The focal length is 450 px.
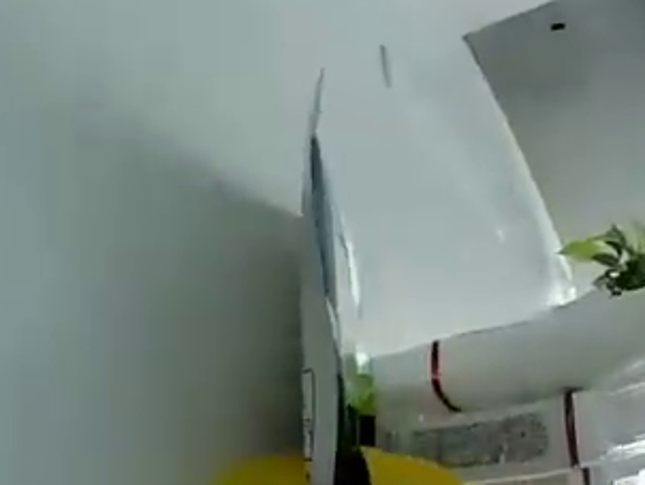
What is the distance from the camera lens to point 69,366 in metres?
0.089

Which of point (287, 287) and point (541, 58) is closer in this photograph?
point (287, 287)

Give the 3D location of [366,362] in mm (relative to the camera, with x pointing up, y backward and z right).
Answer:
(-50, -184, 18)

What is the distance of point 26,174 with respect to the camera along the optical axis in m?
0.093

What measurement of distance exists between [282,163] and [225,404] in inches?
3.96

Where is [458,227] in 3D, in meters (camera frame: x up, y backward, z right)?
(0.012, -0.364, 0.113)

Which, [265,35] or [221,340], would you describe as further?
[265,35]

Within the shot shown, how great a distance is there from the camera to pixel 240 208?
15.4 centimetres

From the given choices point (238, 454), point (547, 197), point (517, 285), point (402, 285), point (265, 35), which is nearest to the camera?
point (238, 454)

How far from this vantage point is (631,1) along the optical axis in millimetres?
2483

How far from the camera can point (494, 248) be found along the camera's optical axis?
0.460 m

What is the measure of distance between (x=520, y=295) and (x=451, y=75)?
0.310 m

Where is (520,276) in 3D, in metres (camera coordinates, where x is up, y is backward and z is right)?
(-0.045, -0.555, 0.260)

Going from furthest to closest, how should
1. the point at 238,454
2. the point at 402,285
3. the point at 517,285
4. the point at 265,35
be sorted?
the point at 517,285 > the point at 402,285 > the point at 265,35 > the point at 238,454

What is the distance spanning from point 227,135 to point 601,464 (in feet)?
0.655

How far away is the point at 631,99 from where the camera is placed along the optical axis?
2331mm

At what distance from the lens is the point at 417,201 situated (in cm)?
30.0

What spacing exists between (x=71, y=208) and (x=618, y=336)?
0.168 m

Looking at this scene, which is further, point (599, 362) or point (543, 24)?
point (543, 24)

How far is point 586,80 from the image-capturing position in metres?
2.558

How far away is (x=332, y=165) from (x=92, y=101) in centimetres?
12.6

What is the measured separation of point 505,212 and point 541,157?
2372mm

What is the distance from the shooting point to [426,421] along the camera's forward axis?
15.6cm
